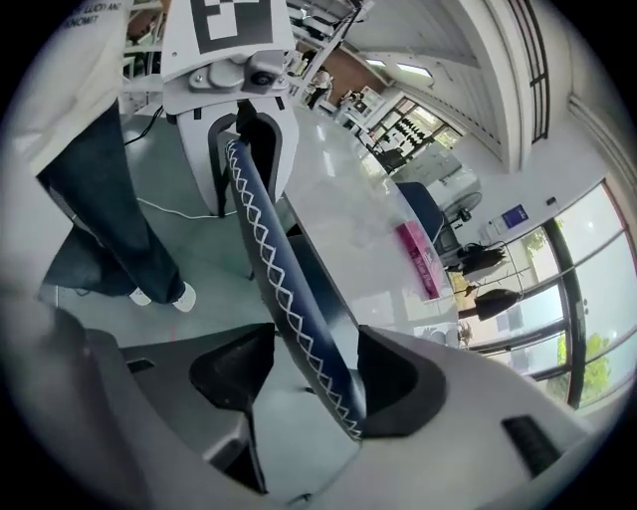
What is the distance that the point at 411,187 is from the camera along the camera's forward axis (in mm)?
760

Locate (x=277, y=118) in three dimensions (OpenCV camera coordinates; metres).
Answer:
(-0.037, -0.122, 0.106)

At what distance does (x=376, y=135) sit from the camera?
14.816ft

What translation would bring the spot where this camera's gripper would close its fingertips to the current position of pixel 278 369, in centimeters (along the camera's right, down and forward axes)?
(-22.1, 60.7, 61.2)

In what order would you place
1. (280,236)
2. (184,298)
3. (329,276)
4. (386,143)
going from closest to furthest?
(280,236) < (329,276) < (184,298) < (386,143)

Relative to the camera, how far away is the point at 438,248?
2537 mm

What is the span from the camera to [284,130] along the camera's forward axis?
11.6 centimetres

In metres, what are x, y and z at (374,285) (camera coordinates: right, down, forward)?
(0.101, 0.057, 0.256)

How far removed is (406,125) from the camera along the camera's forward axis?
3.57 metres

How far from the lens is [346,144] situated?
0.54 meters

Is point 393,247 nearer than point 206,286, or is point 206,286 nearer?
point 393,247

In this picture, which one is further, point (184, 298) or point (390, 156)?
point (390, 156)

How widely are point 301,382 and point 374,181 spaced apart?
3.667 feet

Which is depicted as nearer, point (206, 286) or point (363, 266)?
point (363, 266)

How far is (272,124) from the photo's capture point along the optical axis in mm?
107

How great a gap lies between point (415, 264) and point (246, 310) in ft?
2.74

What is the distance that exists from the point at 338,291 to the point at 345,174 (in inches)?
12.80

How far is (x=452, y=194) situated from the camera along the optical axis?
219.3 cm

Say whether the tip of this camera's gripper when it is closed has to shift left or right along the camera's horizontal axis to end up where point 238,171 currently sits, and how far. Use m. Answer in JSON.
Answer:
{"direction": "left", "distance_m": 0.052}

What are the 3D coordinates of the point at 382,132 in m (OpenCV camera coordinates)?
(2.329, -4.352, 4.317)

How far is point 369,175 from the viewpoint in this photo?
0.50 metres

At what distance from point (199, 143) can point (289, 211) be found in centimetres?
116.9

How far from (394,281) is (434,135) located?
5246 mm

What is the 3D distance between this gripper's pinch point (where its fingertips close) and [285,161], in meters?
0.15

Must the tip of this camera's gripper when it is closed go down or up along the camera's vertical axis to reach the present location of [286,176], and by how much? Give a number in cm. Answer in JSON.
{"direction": "up", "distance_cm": 13.2}

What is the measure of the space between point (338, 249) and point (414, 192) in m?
0.82

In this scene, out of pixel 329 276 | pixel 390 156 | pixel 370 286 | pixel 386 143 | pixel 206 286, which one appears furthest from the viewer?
pixel 386 143
